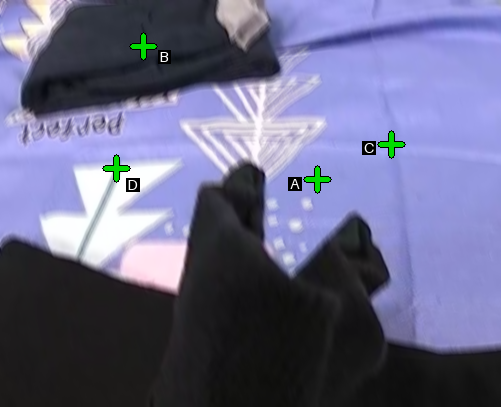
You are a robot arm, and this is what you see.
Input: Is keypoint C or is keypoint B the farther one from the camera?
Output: keypoint B
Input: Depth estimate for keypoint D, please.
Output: 34.7 cm
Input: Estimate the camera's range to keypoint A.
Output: 30.9 cm
